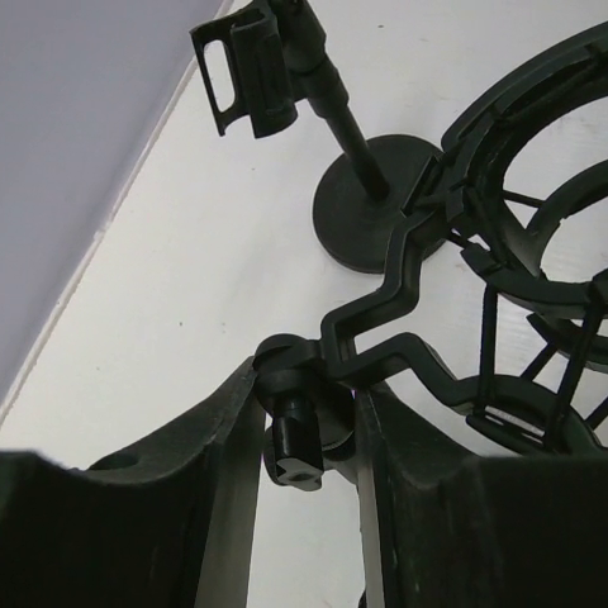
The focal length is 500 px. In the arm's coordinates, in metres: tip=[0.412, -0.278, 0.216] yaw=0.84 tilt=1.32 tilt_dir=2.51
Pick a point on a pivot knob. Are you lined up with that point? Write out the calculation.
Pivot knob: pixel (299, 424)
Going straight down, the gripper lands at: (311, 372)
Error right in the picture ~ 0.007 m, ignoring height (the point only appears left of the landing spot because of the viewpoint)
Error up in the picture ~ -0.020 m
Picture right, in the arm's axes = (cos(yaw), sin(yaw)) = (cos(0.84), sin(0.84)) = (0.667, 0.745)
Picture up, in the arm's axes = (-sin(yaw), cos(yaw)) = (-0.745, 0.667)
Move = error right * picture right + error up * picture up = 0.007 * (0.667, 0.745) + (-0.020) * (-0.745, 0.667) = (0.020, -0.008) m
Target = tip + move = (0.412, -0.278) + (0.020, -0.008) = (0.432, -0.286) m
Length of the move = sqrt(0.020**2 + (-0.008)**2) = 0.022 m
Lined up (within 0.02 m)? 0.022 >= 0.02, so no
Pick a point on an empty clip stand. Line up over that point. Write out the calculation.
Empty clip stand: pixel (256, 66)
Going straight down, the gripper lands at: (311, 372)
Error right in the picture ~ -0.024 m
Error up in the picture ~ 0.135 m
Picture right, in the arm's axes = (cos(yaw), sin(yaw)) = (cos(0.84), sin(0.84)) = (0.667, 0.745)
Picture up, in the arm's axes = (-sin(yaw), cos(yaw)) = (-0.745, 0.667)
Move = error right * picture right + error up * picture up = -0.024 * (0.667, 0.745) + 0.135 * (-0.745, 0.667) = (-0.117, 0.072) m
Target = tip + move = (0.412, -0.278) + (-0.117, 0.072) = (0.295, -0.206) m
Length of the move = sqrt((-0.117)**2 + 0.072**2) = 0.137 m
Lined up already (within 0.02 m)? 0.137 >= 0.02, so no
